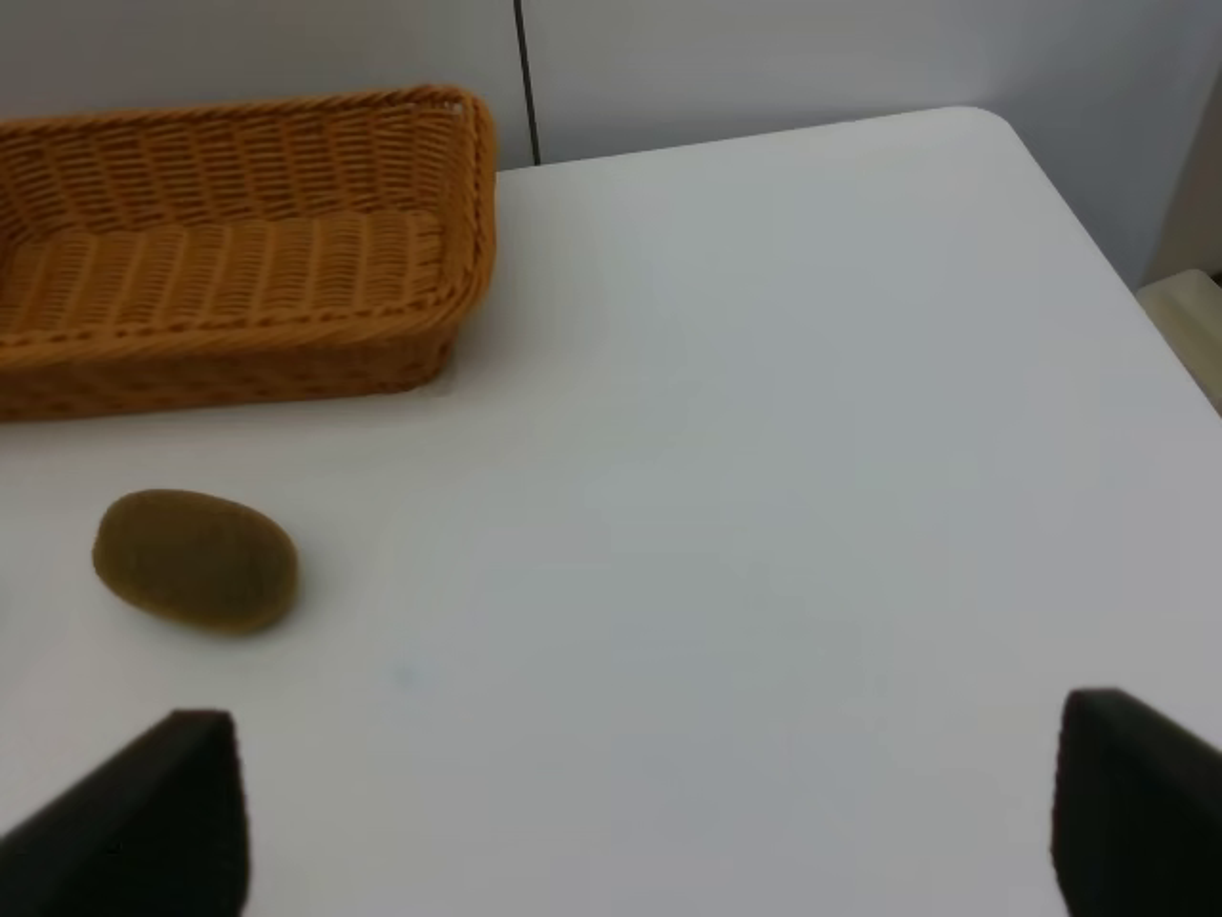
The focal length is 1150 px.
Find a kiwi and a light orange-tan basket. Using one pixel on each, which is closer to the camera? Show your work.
Kiwi: pixel (205, 562), depth: about 43.0 cm
Light orange-tan basket: pixel (287, 249), depth: about 62.7 cm
Compare the depths: 43.0 < 62.7
Answer: kiwi
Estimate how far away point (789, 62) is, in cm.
67.2
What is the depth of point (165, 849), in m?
0.10
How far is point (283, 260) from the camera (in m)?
0.62
